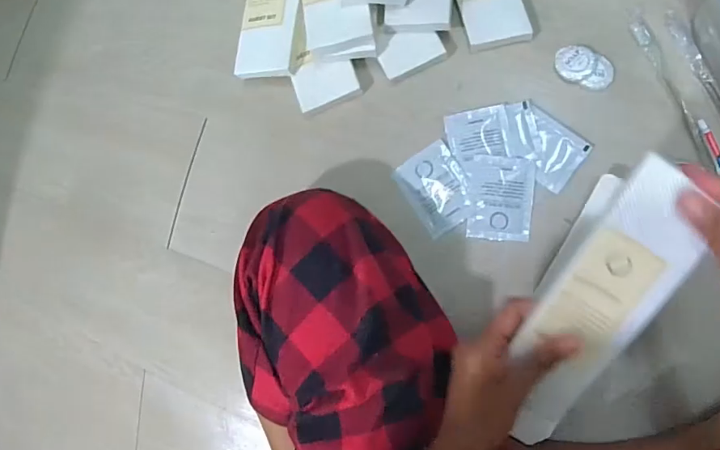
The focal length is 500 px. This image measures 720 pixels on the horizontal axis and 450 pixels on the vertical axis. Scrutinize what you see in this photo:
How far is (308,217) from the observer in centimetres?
40.2

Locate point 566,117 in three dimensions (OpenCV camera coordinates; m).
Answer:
(0.191, -0.111, 0.443)

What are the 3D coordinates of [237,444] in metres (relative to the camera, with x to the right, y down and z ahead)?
(-0.149, 0.242, 0.520)

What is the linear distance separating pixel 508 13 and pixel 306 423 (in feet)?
1.36

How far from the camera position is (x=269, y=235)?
0.40 meters

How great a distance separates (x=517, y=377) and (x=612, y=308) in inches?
2.90

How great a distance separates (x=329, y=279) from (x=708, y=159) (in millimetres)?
381

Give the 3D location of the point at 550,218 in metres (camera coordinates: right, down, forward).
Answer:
(0.177, -0.010, 0.445)

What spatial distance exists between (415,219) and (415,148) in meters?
0.07

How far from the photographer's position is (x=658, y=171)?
8.98 inches

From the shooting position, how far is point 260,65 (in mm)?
480

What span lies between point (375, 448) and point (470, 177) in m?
0.26

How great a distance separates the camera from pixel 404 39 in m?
0.46

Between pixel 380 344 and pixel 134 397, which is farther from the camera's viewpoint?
pixel 134 397

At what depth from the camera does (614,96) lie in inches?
17.20

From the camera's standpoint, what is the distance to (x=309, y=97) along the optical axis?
0.48 meters

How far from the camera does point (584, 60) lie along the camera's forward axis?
42.9 centimetres

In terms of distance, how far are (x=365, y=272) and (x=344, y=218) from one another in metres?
0.05

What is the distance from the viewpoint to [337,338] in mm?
368
